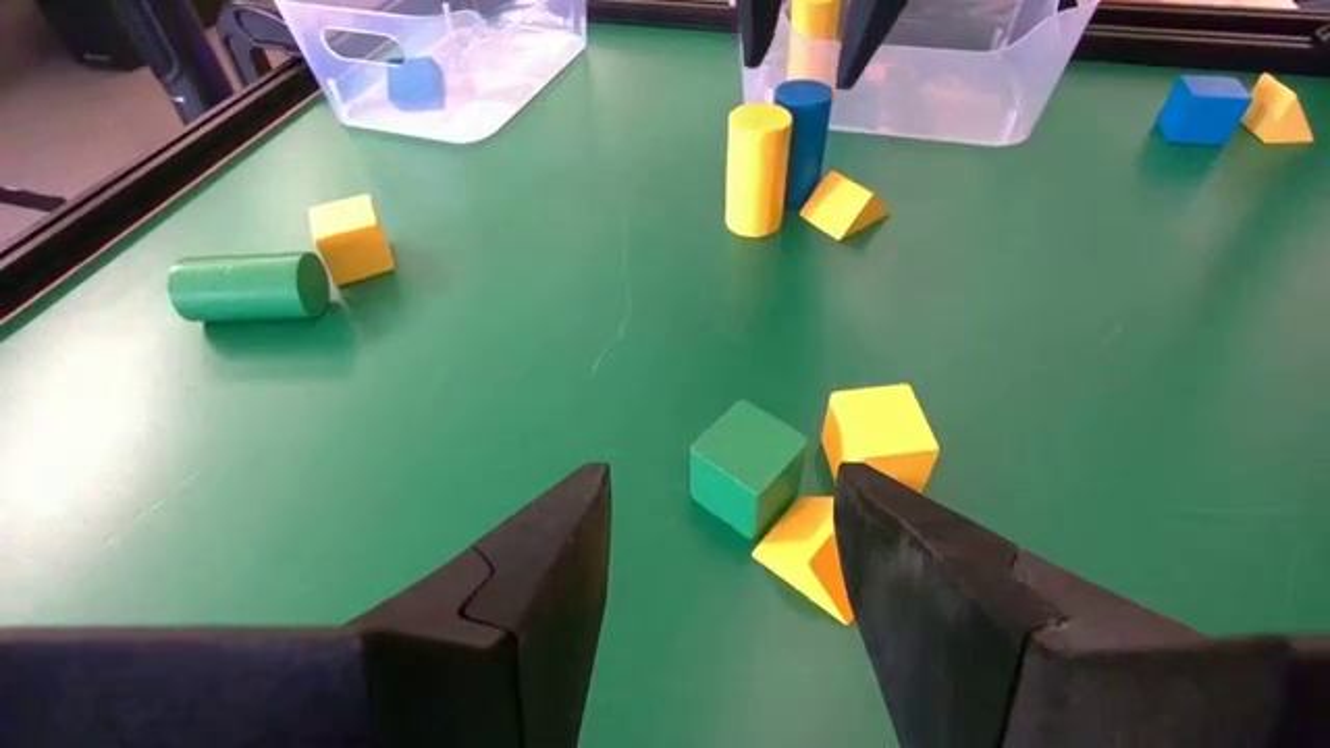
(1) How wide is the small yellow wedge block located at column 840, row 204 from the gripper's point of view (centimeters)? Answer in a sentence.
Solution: The span of the small yellow wedge block located at column 840, row 204 from edge to edge is 3.4 cm.
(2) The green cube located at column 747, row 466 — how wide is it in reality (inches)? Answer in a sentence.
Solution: A gripper closing on the green cube located at column 747, row 466 needs an opening of about 1.5 in.
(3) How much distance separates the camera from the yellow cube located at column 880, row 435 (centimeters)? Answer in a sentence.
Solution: The distance between the lens and the yellow cube located at column 880, row 435 is 22.9 cm.
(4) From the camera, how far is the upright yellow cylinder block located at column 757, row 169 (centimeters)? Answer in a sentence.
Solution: The camera is separated from the upright yellow cylinder block located at column 757, row 169 by 32.6 cm.
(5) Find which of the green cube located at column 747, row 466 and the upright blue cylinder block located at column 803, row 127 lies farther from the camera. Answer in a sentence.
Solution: Between the upright blue cylinder block located at column 803, row 127 and the green cube located at column 747, row 466, the one that lies farther from the camera is the upright blue cylinder block.
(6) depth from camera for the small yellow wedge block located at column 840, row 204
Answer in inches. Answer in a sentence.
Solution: The distance between the lens and the small yellow wedge block located at column 840, row 204 is 13.9 in.
